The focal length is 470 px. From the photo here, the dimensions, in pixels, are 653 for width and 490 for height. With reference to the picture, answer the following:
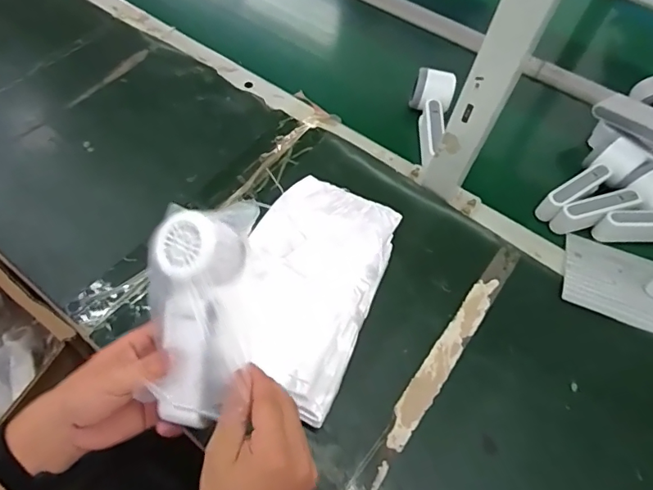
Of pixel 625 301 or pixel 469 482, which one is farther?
pixel 625 301

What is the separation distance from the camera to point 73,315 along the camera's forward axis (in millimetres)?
495

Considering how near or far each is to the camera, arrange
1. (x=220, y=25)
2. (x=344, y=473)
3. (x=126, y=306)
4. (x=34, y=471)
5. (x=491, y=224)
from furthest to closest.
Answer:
1. (x=220, y=25)
2. (x=491, y=224)
3. (x=126, y=306)
4. (x=344, y=473)
5. (x=34, y=471)

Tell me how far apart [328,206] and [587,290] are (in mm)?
316

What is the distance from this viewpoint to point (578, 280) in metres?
0.577

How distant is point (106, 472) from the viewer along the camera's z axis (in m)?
0.576

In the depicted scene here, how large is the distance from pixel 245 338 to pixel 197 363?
0.302 feet

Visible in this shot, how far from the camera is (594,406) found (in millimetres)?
501

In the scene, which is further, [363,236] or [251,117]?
[251,117]

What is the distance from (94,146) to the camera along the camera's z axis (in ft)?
2.033

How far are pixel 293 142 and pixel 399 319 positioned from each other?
11.10 inches

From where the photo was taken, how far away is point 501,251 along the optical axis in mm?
588

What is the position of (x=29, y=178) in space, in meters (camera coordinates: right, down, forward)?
(-0.393, -0.088, 0.588)

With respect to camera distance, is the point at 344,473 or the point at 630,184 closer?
the point at 344,473

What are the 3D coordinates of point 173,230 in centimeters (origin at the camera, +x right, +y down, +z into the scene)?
(-12.3, -1.1, 36.5)

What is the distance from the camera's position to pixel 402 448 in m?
0.462

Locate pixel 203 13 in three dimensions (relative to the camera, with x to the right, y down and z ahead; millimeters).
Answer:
(-584, -1096, 2171)

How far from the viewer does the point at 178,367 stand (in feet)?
1.175

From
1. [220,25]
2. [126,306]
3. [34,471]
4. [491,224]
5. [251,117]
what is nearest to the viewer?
[34,471]

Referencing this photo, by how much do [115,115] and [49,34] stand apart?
0.231 meters

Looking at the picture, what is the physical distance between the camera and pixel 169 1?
2105mm

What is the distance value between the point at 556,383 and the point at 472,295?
4.75 inches

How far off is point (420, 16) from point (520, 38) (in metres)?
0.548
